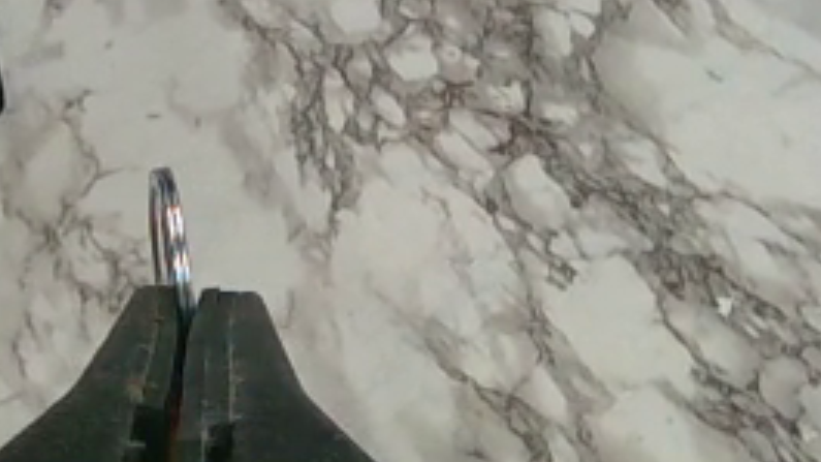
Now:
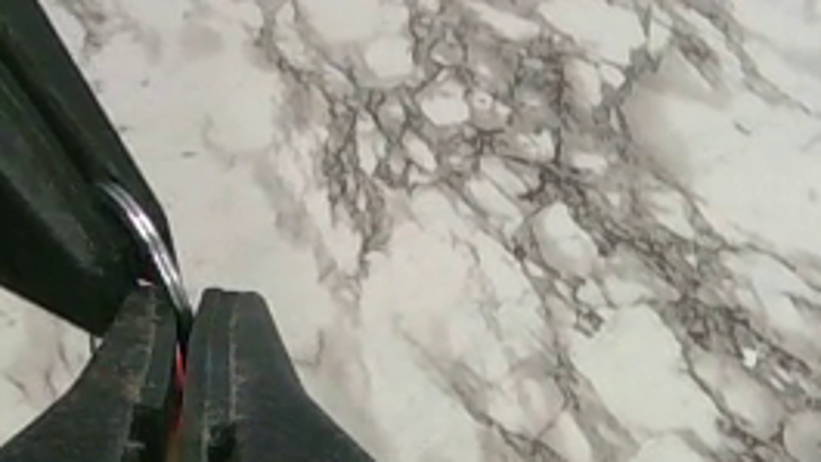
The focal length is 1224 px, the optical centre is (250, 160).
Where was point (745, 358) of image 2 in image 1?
[719, 306]
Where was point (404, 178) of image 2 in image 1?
[373, 134]
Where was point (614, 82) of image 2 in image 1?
[585, 31]
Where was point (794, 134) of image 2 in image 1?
[766, 80]
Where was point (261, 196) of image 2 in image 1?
[229, 157]
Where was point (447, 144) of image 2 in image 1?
[416, 98]
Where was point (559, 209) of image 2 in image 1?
[530, 161]
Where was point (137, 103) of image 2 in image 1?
[100, 66]
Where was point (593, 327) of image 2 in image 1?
[566, 279]
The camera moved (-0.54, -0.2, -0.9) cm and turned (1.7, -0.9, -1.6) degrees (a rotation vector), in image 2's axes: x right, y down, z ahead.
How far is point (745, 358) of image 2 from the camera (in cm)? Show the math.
Match in image 1: (719, 306)
Lens distortion: small
Corrected for the turn = (719, 306) rotated by (-1.7, 0.9, 1.6) degrees = (738, 357)
Disparity in x = 738 - 745 = -7 px, too small to triangulate
Depth ≈ 44.5 cm
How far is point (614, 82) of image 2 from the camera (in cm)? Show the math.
Match in image 1: (585, 31)
Lens distortion: small
Corrected for the turn = (585, 31) rotated by (-1.7, 0.9, 1.6) degrees = (608, 77)
Disparity in x = 608 - 614 = -6 px, too small to triangulate
Depth ≈ 55.9 cm
